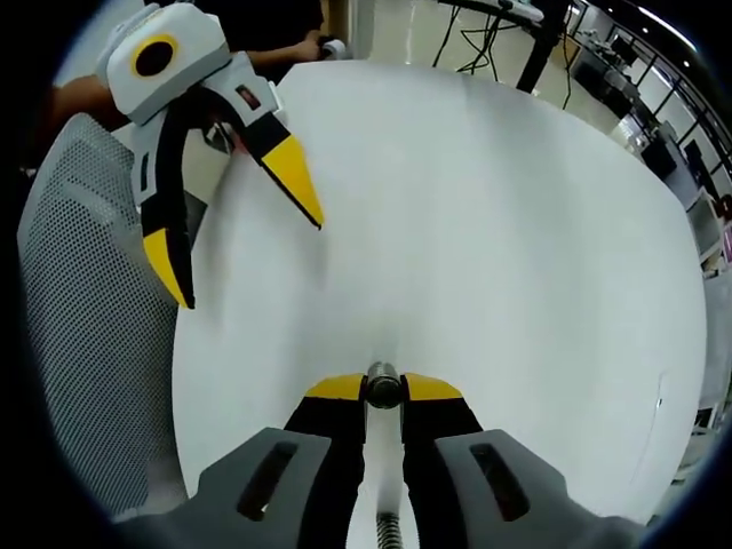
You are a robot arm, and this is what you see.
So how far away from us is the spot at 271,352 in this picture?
I'd estimate 6 in.
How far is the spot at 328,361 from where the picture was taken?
5 in.
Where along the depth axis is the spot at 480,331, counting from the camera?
It's roughly 6 in from the lens.
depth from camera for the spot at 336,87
I'd say 9 in.
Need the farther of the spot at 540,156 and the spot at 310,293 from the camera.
the spot at 540,156
